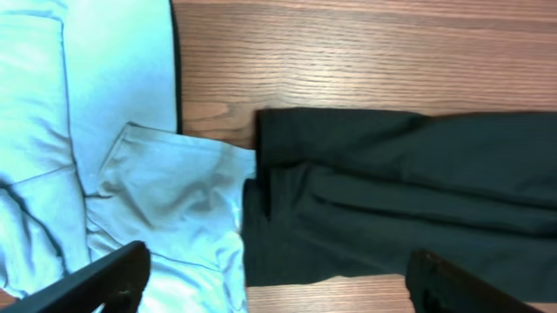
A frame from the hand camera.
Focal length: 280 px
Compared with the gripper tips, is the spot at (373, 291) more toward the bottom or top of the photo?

bottom

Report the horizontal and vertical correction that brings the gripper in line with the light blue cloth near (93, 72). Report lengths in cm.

left 15.2 / up 3.3

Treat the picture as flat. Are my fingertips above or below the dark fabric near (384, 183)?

below

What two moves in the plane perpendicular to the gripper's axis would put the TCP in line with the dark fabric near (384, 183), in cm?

right 10.9 / down 8.2

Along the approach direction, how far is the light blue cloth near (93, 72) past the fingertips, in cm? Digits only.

16.6

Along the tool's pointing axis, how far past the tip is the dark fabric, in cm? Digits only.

18.2

